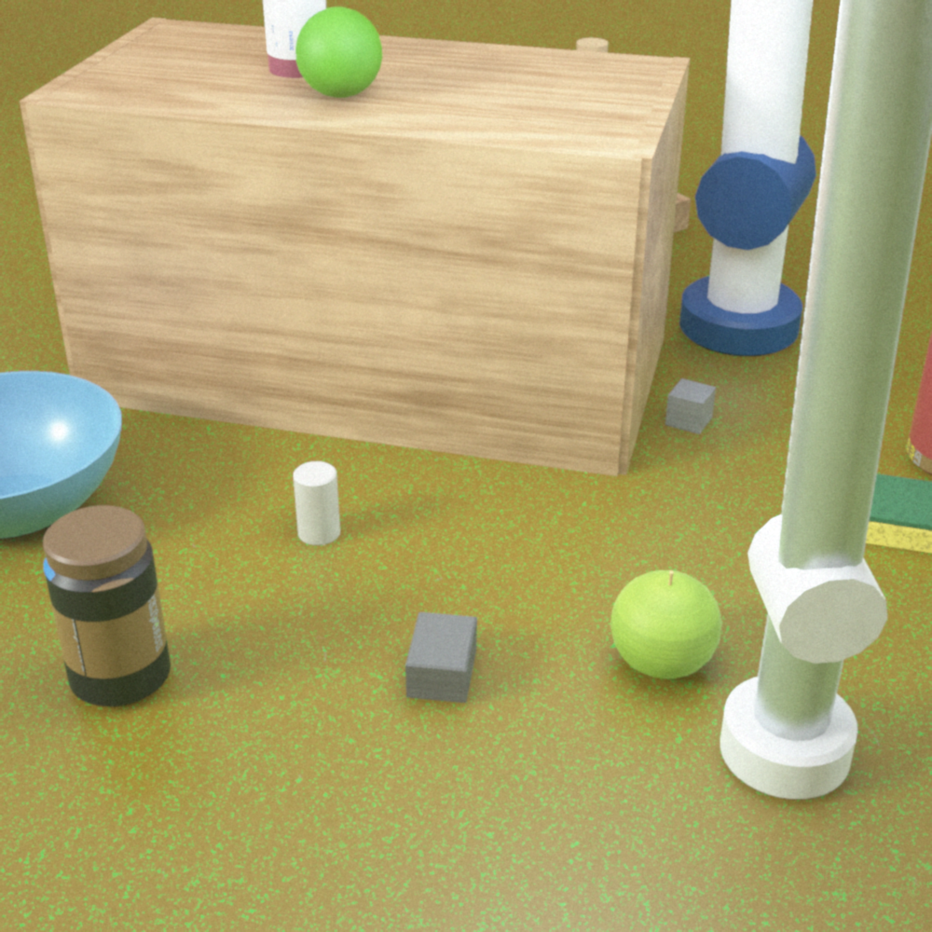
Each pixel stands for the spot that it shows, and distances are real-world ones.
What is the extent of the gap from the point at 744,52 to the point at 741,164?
9.3cm

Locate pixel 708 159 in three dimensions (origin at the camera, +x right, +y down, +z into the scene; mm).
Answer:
(300, -378, 1675)

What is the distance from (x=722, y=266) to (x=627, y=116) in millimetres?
263

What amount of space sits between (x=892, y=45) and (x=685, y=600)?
0.394 m

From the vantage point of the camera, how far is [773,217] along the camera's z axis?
1181 millimetres

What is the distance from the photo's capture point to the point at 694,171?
164.4 cm

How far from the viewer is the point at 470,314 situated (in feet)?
3.436

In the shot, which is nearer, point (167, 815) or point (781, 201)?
point (167, 815)

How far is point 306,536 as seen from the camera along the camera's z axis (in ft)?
3.326

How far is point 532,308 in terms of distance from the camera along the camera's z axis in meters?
1.031

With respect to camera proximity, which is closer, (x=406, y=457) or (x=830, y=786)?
(x=830, y=786)

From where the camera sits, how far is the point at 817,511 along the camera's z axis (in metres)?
0.711

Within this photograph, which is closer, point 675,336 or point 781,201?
point 781,201

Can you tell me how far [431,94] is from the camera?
3.486ft

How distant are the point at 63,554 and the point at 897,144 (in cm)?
51.9

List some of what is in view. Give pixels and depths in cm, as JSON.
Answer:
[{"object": "ball", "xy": [338, 52], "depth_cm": 101.0}]

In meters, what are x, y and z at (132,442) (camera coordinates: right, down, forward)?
(-0.279, -0.020, 1.136)

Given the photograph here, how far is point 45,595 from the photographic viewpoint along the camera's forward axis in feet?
3.176
